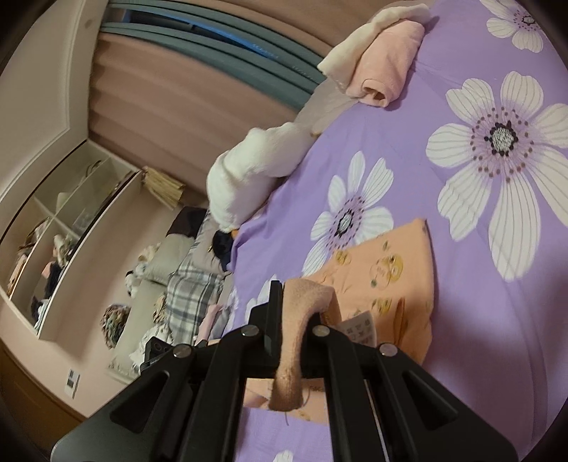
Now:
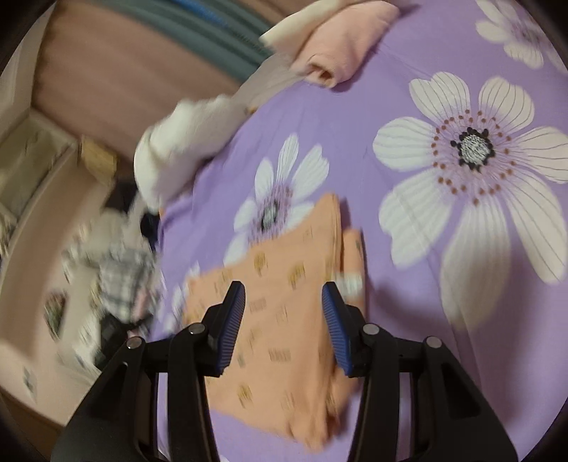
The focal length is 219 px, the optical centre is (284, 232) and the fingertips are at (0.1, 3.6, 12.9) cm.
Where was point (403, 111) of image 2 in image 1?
[445, 119]
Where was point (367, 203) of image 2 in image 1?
[427, 198]
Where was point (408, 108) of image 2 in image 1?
[448, 116]
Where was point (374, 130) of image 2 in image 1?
[425, 139]
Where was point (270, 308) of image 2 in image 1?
[356, 306]
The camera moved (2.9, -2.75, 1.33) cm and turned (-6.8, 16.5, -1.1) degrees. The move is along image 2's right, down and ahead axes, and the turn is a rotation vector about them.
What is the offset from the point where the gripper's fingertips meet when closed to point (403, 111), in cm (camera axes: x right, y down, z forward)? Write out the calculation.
Match in image 1: (445, 119)
Lens distortion: too large to triangulate
Depth ≈ 21.5 cm
Right of the camera ≈ 15.0 cm
Down from the camera ≈ -15.3 cm
Offset = (right, down, depth) − fingertips = (15.0, -15.3, 21.5) − (0.1, 3.6, 12.9) = (14.9, -18.9, 8.6) cm
Between the fingers? no
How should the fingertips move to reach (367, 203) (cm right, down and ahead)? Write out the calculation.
Match in image 1: (427, 198)
Lens distortion: too large to triangulate
Depth ≈ 21.8 cm
Right of the camera ≈ 8.8 cm
Down from the camera ≈ -3.1 cm
Offset = (right, down, depth) − fingertips = (8.8, -3.1, 21.8) − (0.1, 3.6, 12.9) = (8.7, -6.7, 8.9) cm
Between the fingers? no
